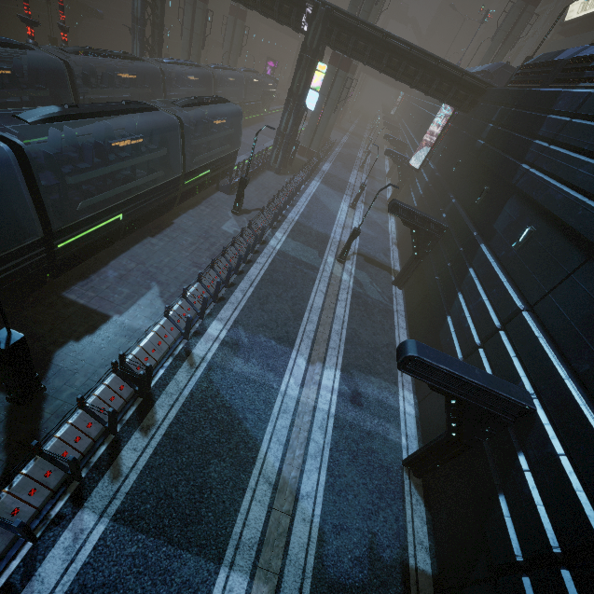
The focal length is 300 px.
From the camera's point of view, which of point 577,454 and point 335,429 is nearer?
point 577,454

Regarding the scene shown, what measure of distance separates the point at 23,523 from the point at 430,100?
51811mm

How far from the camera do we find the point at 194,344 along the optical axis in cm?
1118

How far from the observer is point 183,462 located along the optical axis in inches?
326

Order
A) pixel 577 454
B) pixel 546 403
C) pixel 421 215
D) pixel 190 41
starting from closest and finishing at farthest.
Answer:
pixel 577 454, pixel 546 403, pixel 421 215, pixel 190 41

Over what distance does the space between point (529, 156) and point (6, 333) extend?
18.6m

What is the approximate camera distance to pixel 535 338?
8.43m

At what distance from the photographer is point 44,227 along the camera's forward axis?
9.71 meters

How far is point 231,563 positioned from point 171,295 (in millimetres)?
9213

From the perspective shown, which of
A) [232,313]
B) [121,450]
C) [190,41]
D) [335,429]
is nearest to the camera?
[121,450]

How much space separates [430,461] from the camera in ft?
32.5

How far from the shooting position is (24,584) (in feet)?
19.1

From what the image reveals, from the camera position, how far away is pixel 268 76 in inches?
1765

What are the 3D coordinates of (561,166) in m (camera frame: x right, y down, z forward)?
(9.25, -4.56, 10.42)

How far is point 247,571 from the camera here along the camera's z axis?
7130 millimetres

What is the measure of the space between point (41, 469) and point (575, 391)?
12.2m

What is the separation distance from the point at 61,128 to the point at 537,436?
23.8 m

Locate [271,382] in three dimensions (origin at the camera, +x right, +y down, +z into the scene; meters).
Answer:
(-0.95, 3.21, 11.16)

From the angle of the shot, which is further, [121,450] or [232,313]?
[232,313]

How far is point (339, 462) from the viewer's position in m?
9.84

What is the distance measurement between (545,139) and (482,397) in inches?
446

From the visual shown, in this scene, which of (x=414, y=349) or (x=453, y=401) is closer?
(x=414, y=349)

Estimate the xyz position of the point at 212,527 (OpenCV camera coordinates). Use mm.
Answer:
(-2130, 5764, 7473)
